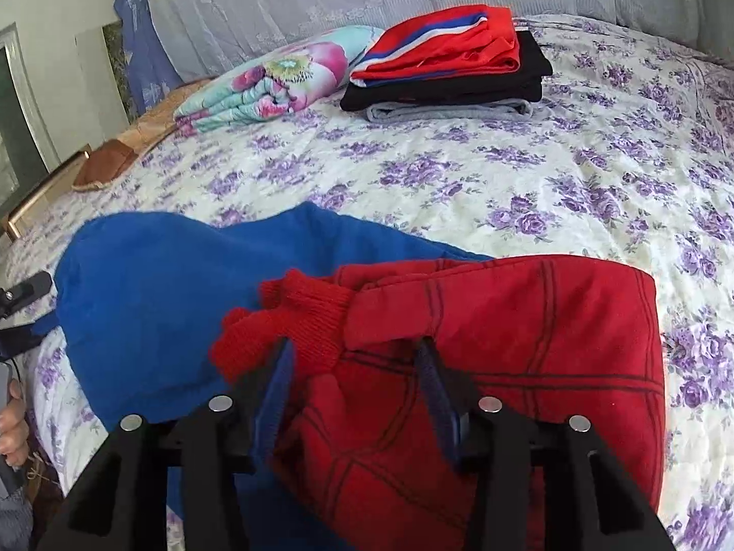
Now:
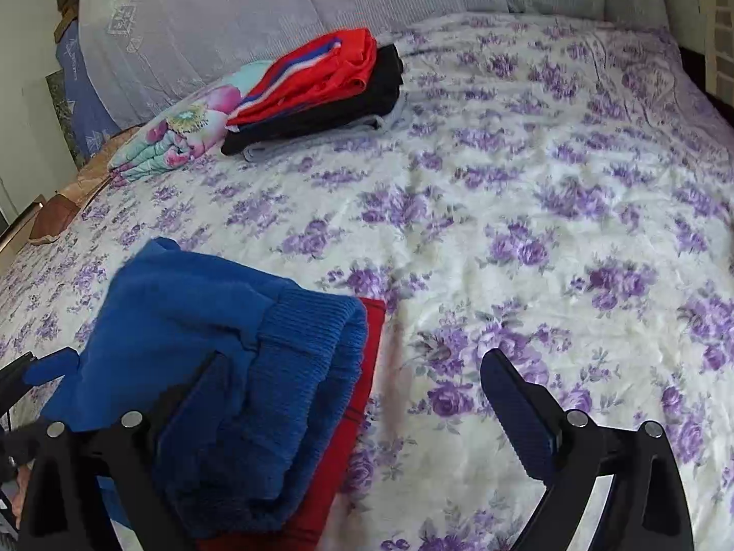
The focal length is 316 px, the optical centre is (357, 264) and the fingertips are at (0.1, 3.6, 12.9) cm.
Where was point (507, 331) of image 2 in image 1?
[711, 334]
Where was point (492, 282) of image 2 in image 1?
[691, 289]
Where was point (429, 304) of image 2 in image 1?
[659, 304]
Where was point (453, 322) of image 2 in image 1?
[681, 322]
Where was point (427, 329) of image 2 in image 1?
[666, 330]
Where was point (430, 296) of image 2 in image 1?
[658, 297]
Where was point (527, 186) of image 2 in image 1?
[682, 203]
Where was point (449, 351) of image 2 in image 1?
[684, 350]
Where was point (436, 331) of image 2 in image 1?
[673, 332]
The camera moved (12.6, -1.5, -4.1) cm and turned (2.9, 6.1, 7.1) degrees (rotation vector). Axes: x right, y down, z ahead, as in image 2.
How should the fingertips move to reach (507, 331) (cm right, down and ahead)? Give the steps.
In image 1: (711, 334)
Lens distortion: too large to triangulate
Estimated depth ≈ 15.0 cm
Right of the camera ≈ 7.9 cm
Down from the camera ≈ 3.6 cm
Offset = (right, down, depth) - fingertips = (7.9, 3.6, 15.0) - (0.1, 3.6, 12.9) = (7.8, 0.0, 2.1) cm
Would closing now pinch that exact spot? no
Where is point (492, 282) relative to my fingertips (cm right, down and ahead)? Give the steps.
In image 1: (691, 289)
Lens distortion: too large to triangulate
Estimated depth ≈ 17.7 cm
Right of the camera ≈ 8.1 cm
Down from the camera ≈ 1.1 cm
Offset = (right, down, depth) - fingertips = (8.1, 1.1, 17.7) - (0.1, 3.6, 12.9) = (8.0, -2.5, 4.8) cm
Would closing now pinch that exact spot? no
